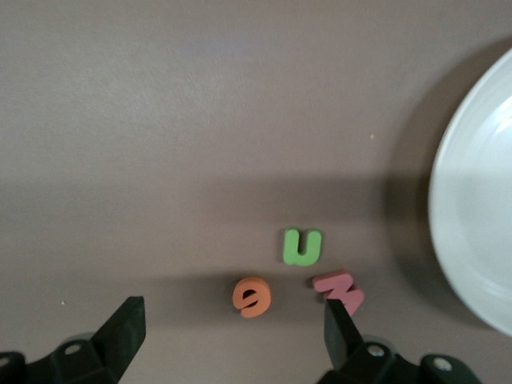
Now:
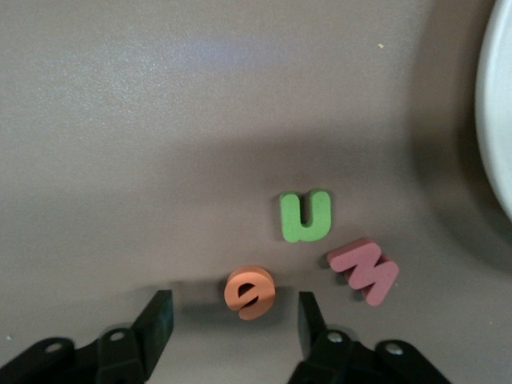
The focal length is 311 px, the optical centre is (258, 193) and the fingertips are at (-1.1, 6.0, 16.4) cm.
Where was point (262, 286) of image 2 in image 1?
[261, 294]
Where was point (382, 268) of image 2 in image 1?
[351, 294]
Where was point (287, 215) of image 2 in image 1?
[288, 244]
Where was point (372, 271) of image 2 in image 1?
[344, 295]
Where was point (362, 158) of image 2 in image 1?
[349, 211]
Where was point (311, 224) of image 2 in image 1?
[305, 253]
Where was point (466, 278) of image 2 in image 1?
[412, 310]
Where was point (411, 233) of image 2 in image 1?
[377, 270]
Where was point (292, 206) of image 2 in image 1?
[293, 238]
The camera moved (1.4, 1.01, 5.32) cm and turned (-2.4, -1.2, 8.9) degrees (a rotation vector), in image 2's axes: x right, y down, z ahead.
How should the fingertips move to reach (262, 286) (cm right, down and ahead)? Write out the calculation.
In image 1: (261, 294)
Lens distortion: small
Corrected for the turn = (261, 294) rotated by (2.4, 1.2, -8.9) degrees = (282, 278)
Disparity in x = 282 - 262 = 20 px
Pixels from centre = 282 - 258 = 24 px
Depth = (focal length * move right - pixels from centre * move ahead) / disparity = (311 * 1.4 - 24 * 5.32) / 20 = (435.4 - 127.68) / 20 = 307.72 / 20 = 15.4 cm
Right of the camera = (x - centre x) * depth / focal length = (262 - 258) * 15.4 / 311 = 0.2 cm
Down from the camera = (y - centre y) * depth / focal length = (286 - 193) * 15.4 / 311 = 4.6 cm
From the fingertips = (right, down, depth) - fingertips = (0.2, 4.6, 15.4) - (-1.1, 6.0, 16.4) = (1.3, -1.4, -1.0) cm
If I closed now, would that point be between the fingertips? maybe
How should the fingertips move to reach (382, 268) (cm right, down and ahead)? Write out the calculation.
In image 1: (351, 294)
Lens distortion: small, but the point shifts too little to triangulate reliably
Depth by eye ≈ 15.3 cm
Right of the camera = (x - centre x) * depth / focal length = (382 - 258) * 15.3 / 311 = 6.1 cm
Down from the camera = (y - centre y) * depth / focal length = (268 - 193) * 15.3 / 311 = 3.7 cm
From the fingertips = (right, down, depth) - fingertips = (6.1, 3.7, 15.3) - (-1.1, 6.0, 16.4) = (7.2, -2.3, -1.1) cm
If I closed now, would that point be between the fingertips? no
